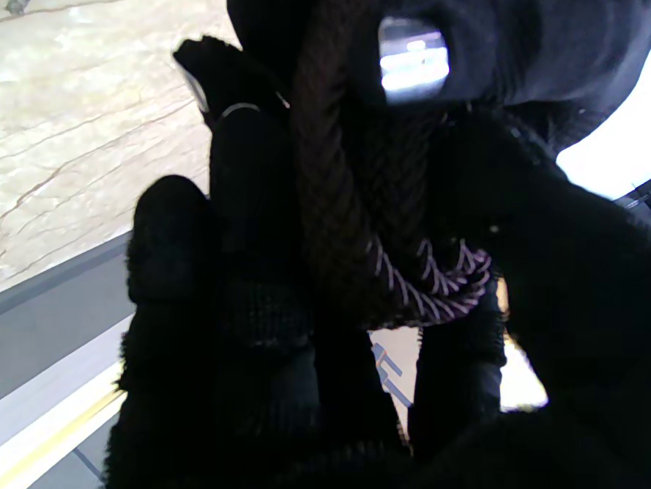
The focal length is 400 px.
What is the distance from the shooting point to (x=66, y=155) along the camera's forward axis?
10.33 inches

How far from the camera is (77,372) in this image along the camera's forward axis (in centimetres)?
36.5

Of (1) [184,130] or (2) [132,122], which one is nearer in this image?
(2) [132,122]

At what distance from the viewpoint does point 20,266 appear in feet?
1.159

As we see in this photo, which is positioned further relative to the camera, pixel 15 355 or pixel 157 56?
pixel 15 355

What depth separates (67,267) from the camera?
1.347 ft

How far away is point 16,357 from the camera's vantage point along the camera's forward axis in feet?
1.145

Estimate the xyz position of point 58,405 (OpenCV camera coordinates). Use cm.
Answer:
(-22.5, 13.6, 34.5)

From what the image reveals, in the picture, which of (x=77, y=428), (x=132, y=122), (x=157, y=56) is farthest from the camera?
(x=77, y=428)

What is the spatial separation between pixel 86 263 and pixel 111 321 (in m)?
0.069

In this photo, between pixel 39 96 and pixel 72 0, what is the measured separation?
2.24 inches

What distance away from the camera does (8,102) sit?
0.196 m

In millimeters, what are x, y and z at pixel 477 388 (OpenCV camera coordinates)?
(43, 41, 111)

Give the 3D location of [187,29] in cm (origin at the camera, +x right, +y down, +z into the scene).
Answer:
(-8.2, -12.8, 24.0)

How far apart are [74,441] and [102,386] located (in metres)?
0.047

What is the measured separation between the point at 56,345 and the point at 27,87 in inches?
10.27

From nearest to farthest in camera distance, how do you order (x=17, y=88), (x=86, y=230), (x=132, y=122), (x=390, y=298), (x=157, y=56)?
(x=390, y=298), (x=17, y=88), (x=157, y=56), (x=132, y=122), (x=86, y=230)

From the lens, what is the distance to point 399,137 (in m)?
0.082

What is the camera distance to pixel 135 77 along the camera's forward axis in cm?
24.4

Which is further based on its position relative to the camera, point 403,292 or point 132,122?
point 132,122

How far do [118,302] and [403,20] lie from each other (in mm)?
427

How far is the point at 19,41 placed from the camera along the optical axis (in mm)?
173

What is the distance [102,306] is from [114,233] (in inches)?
3.15
